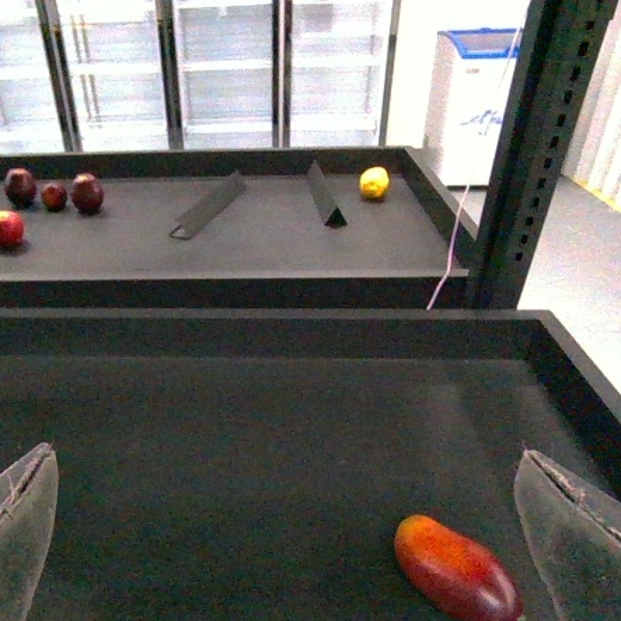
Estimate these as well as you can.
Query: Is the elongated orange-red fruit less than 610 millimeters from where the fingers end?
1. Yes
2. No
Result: 1. Yes
